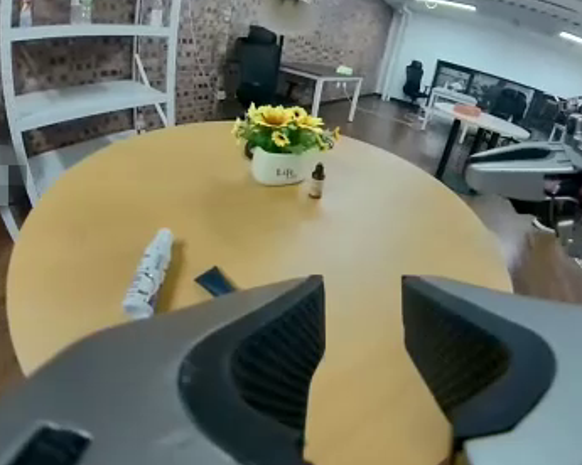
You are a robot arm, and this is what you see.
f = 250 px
1. how far away is the spot at pixel (x=211, y=93) from the camera in this shot
about 2.42 metres
2. What distance is the spot at pixel (x=351, y=327) from the camera at?
about 0.35 metres
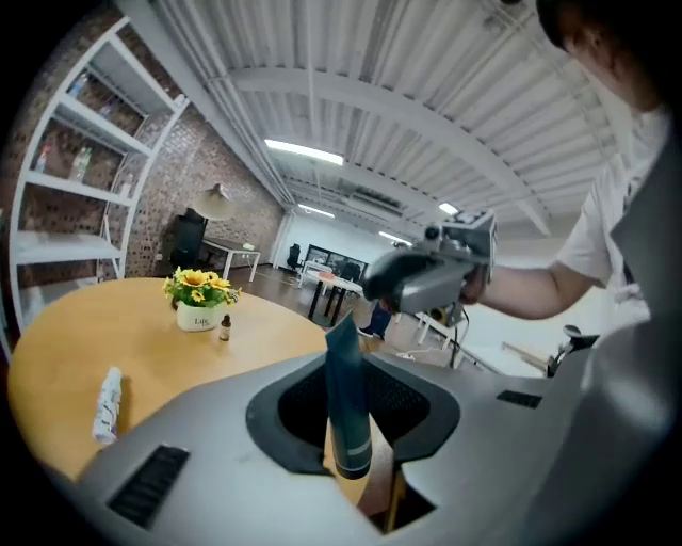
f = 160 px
3. how far away is the spot at pixel (x=432, y=143) from the camera in this shot
about 1.74 metres
4. What distance is the spot at pixel (x=468, y=358) from the camera at?
about 0.99 metres
